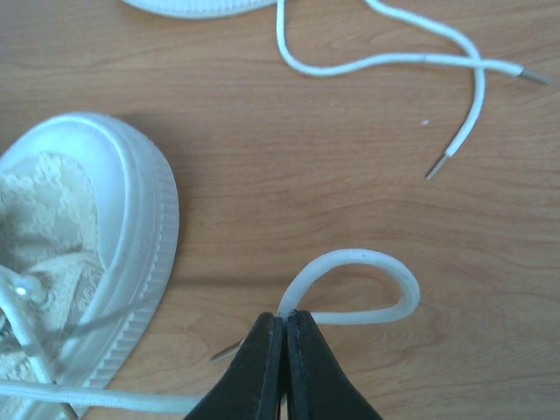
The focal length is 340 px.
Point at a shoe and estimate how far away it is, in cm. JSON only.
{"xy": [90, 201], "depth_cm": 15.0}
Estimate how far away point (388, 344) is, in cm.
17.0
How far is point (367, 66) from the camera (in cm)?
22.1
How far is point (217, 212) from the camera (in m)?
0.198
